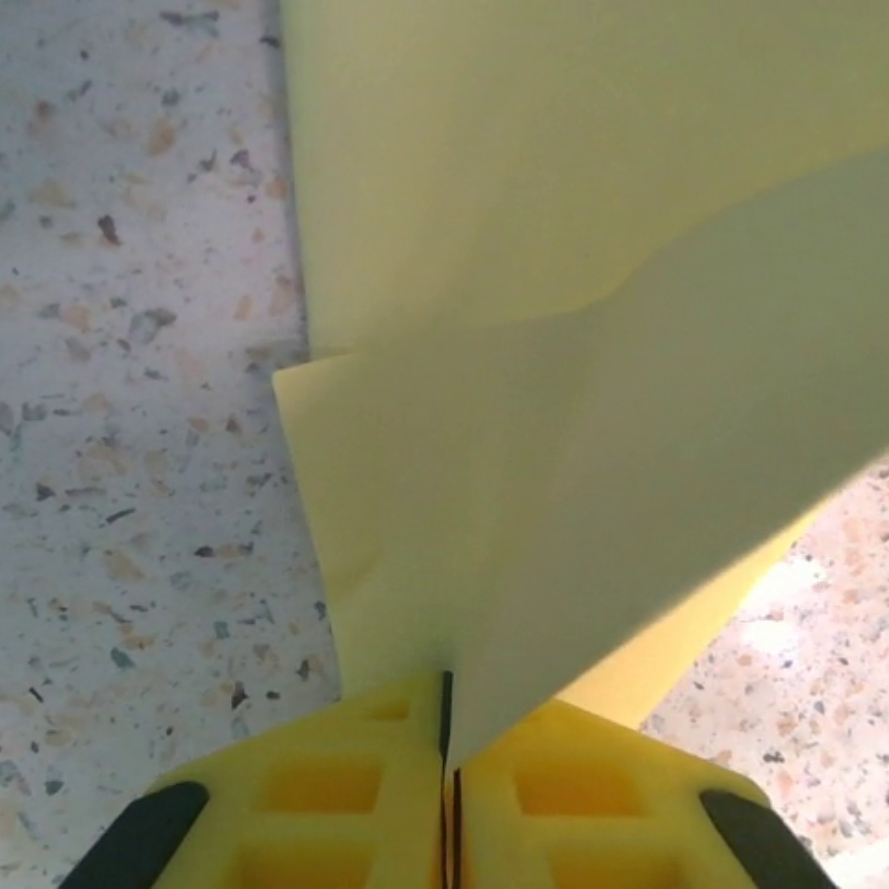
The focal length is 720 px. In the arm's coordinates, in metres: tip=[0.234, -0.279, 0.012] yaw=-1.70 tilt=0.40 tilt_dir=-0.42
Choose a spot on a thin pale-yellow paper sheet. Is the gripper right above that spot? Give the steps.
Thin pale-yellow paper sheet: pixel (651, 263)
Spot straight below the gripper: (450, 699)
Gap right in the image ~ 0.026 m
Gap up in the image ~ 0.057 m
Image right, in the arm's axes = (cos(yaw), sin(yaw)) = (cos(-1.70), sin(-1.70)) = (-0.129, -0.992)
Image up, in the arm's axes = (-sin(yaw), cos(yaw)) = (0.992, -0.129)
Move = gap right * image right + gap up * image up = 0.026 * (-0.129, -0.992) + 0.057 * (0.992, -0.129) = (0.053, -0.033) m
Goal = tip + move = (0.234, -0.279) + (0.053, -0.033) = (0.287, -0.312) m
Distance to move = sqrt(0.053**2 + (-0.033)**2) = 0.062 m
Lined up (within 0.02 m)? 0.062 >= 0.02, so no
